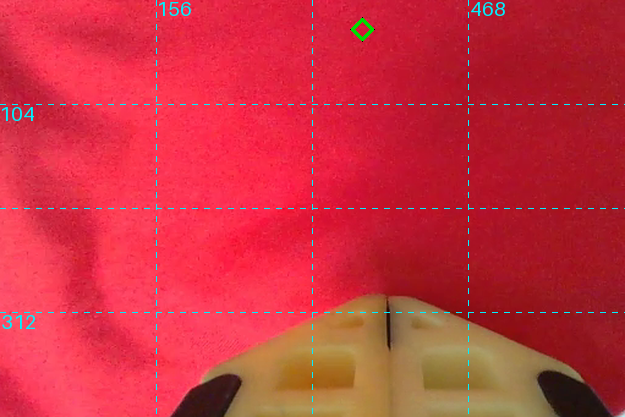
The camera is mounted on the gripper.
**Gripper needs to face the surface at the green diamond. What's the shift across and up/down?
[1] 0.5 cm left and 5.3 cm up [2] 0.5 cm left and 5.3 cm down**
1

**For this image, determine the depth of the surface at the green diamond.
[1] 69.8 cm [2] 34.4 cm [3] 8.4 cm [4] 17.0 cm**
3

